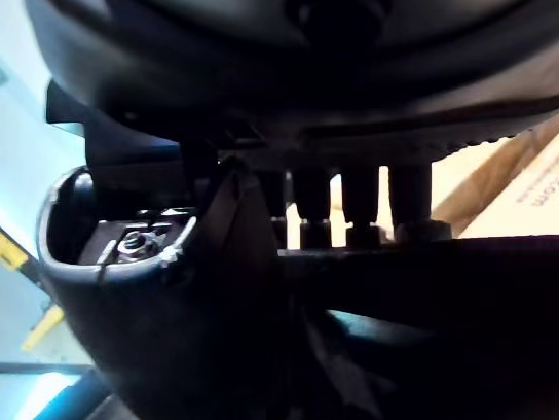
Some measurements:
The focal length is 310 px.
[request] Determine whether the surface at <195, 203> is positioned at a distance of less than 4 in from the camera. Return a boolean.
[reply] true
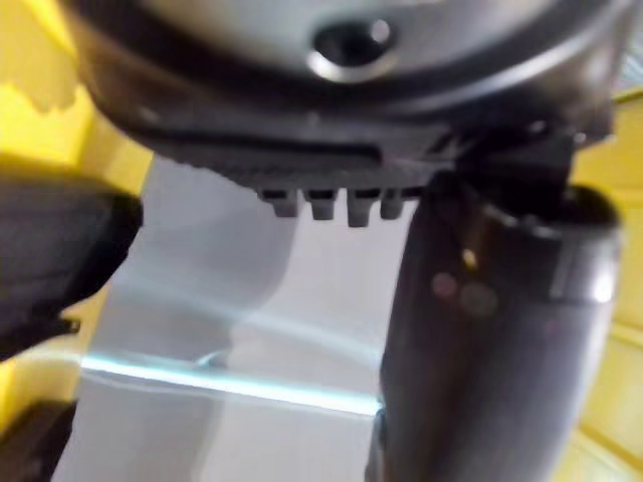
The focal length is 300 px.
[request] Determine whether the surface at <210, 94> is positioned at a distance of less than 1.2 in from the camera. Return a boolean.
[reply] false
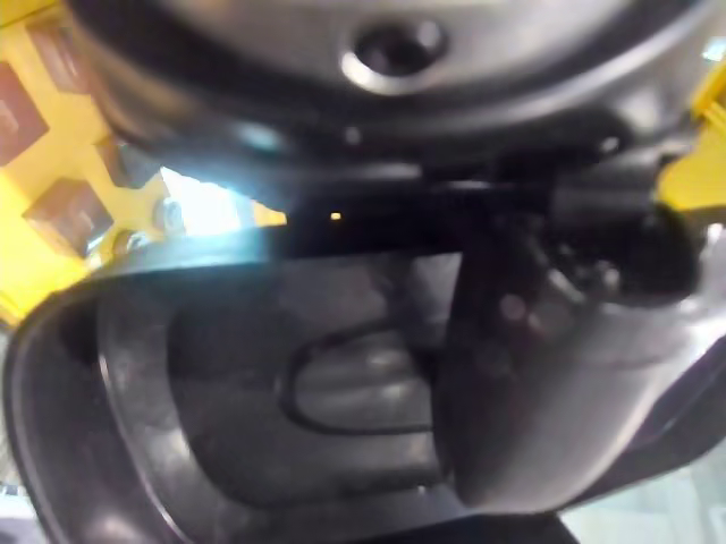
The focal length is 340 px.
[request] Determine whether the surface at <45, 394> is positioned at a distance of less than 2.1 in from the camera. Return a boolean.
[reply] false
